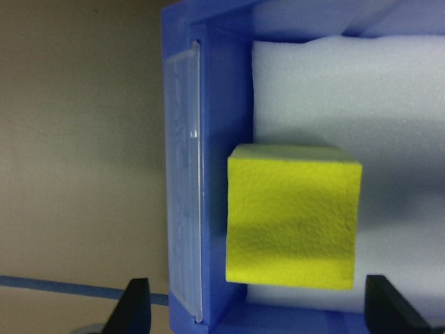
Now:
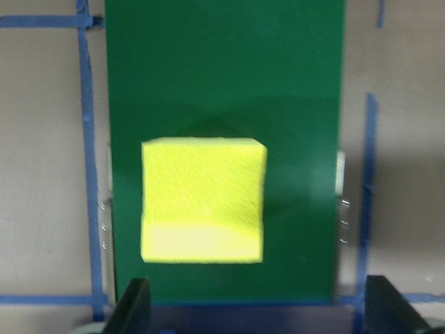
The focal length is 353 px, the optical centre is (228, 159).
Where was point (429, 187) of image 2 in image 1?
out of view
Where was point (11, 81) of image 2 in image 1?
out of view
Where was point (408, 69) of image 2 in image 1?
out of view
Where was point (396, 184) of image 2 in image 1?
out of view
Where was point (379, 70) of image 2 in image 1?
out of view
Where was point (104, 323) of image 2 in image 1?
on the gripper
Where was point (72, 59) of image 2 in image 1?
out of view
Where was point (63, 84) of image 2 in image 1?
out of view
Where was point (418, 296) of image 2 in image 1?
out of view
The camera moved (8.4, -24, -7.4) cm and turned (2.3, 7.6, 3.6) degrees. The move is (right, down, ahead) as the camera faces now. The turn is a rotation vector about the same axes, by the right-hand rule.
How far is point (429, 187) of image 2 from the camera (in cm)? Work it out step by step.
In image 1: out of view, so can't triangulate
Depth by eye ≈ 29.6 cm
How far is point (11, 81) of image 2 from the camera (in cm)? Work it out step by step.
In image 1: out of view, so can't triangulate
Depth by eye ≈ 28.5 cm
